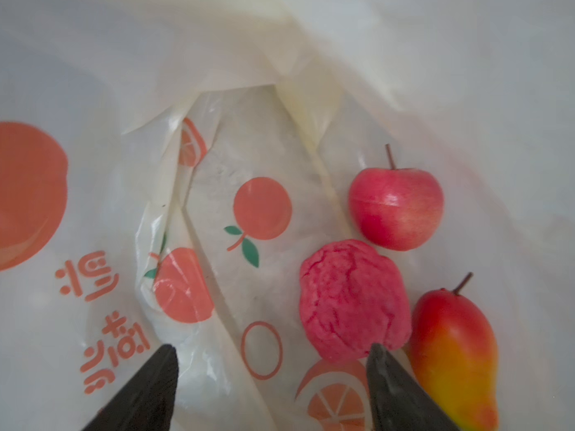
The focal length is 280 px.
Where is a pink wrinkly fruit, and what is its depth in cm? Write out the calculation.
Location: (354, 306)
Endpoints: (299, 312), (403, 285)
Apparent size = √((403 − 299)² + (312 − 285)²) = 107 px
Real size ≈ 6.1 cm
Depth = focal length × real size ÷ apparent size = 280 × 6.1 ÷ 107 = 16.0 cm
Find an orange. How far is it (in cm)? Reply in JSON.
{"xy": [184, 299], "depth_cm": 18.0}
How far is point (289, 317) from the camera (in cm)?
19.8
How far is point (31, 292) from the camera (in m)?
0.160
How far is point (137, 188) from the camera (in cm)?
19.0
